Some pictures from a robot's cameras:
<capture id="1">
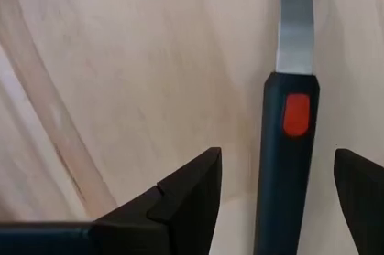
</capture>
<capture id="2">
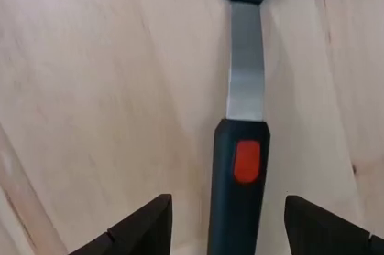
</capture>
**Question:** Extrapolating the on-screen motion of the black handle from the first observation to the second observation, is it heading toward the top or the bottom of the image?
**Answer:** the bottom

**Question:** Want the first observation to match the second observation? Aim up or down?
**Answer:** up

